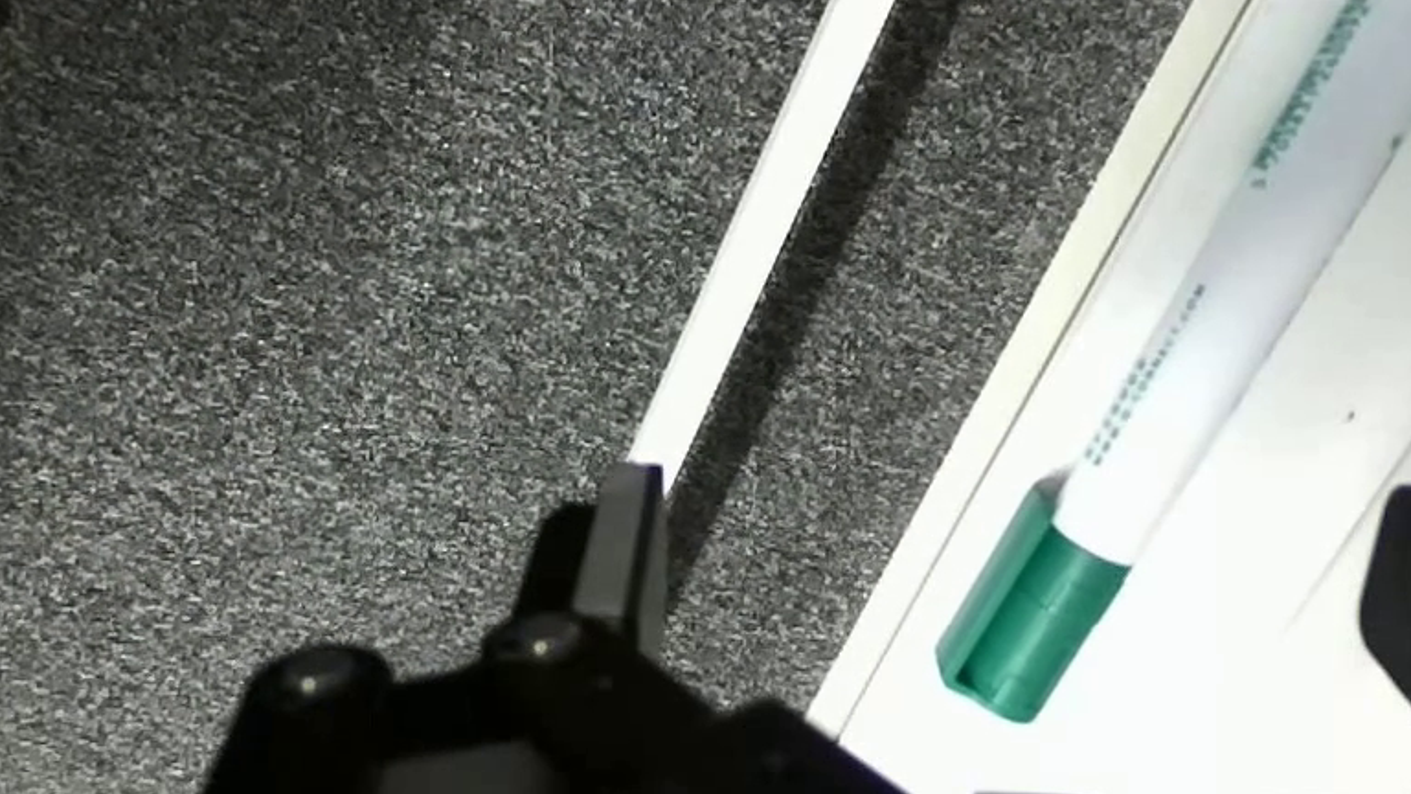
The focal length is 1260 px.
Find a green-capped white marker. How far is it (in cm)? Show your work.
Position in the image: (1250, 245)
Edge pixels: (1198, 257), (1290, 315)
Apparent span = sqrt((1290 - 1198)^2 + (315 - 257)^2) = 109 px
Real span: about 1.6 cm
Distance = focal length * real span / apparent span = 1260 * 1.6 / 109 = 18.5 cm
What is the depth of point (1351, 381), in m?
0.22
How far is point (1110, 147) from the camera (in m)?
0.89
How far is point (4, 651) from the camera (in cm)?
91.8
